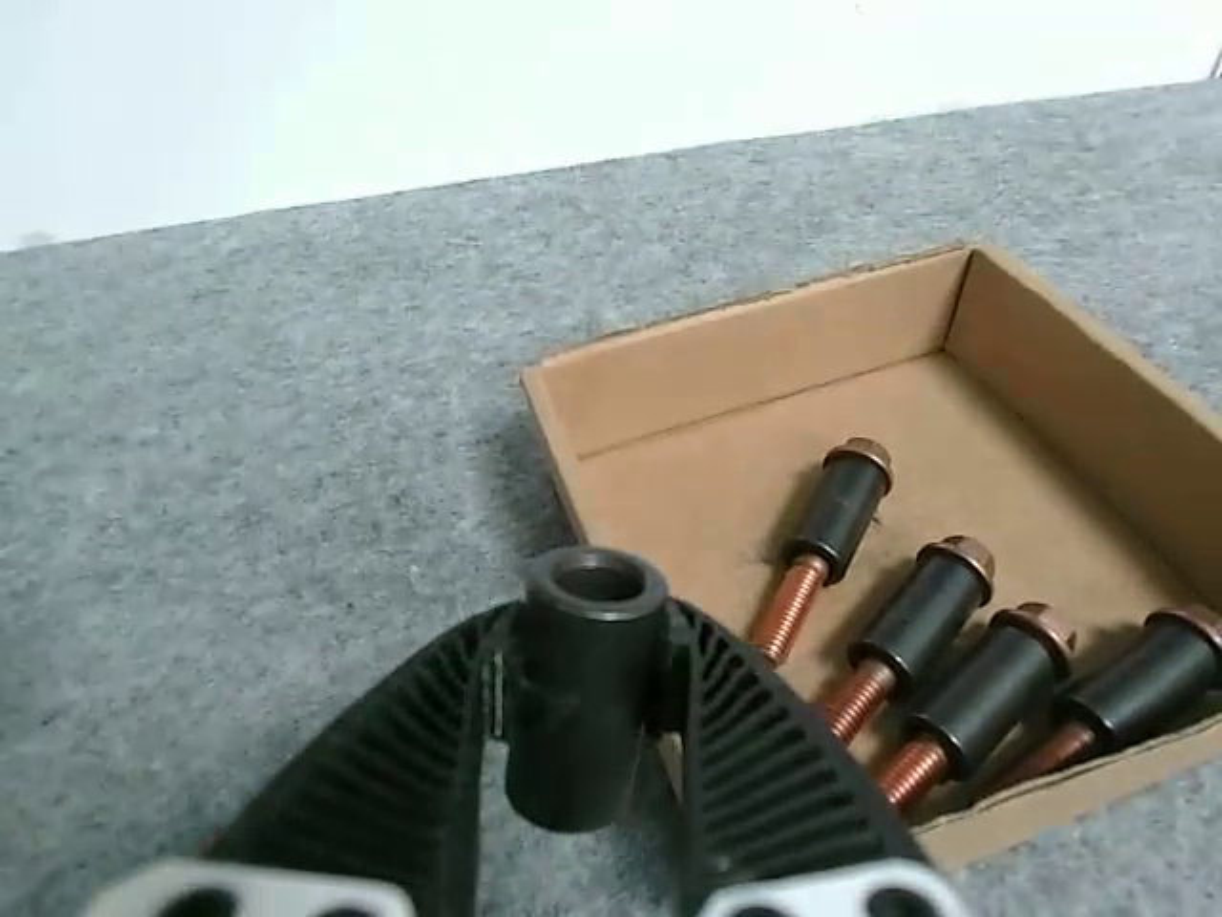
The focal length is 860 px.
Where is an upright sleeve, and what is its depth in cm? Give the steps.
Pixel: (583, 686)
Opposite edges: (533, 822), (619, 551)
Size in the image = √((619 − 533)² + (822 − 551)²) = 284 px
True size ≈ 4.0 cm
Depth = focal length × true size ÷ size in the image = 860 × 4.0 ÷ 284 = 12.1 cm
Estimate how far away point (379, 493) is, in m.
0.269
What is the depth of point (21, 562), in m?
0.260
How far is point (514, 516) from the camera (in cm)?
25.8
